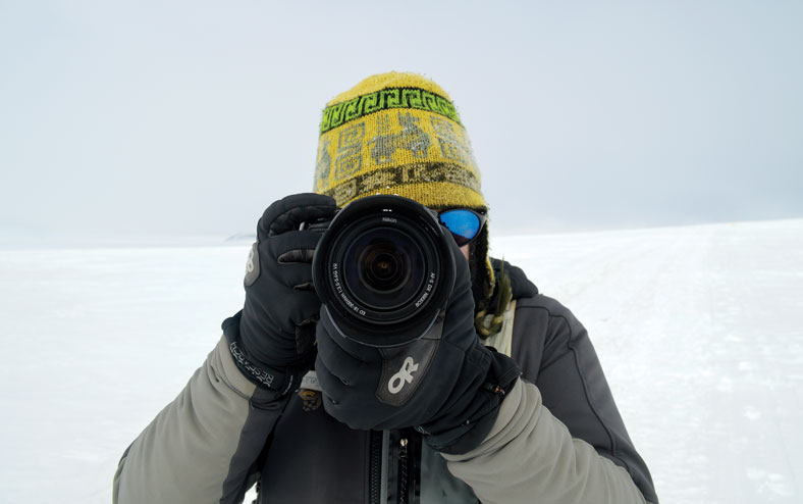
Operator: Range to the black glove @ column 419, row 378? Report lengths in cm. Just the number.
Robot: 39.8
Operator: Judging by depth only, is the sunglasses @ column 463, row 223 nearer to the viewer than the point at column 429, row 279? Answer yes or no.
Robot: no
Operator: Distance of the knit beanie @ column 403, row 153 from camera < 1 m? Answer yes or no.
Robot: yes
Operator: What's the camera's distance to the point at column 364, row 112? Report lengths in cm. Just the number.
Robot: 60.3
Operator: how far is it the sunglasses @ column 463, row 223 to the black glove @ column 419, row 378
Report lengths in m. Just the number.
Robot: 0.216
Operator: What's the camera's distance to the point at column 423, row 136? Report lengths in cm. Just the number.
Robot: 58.5
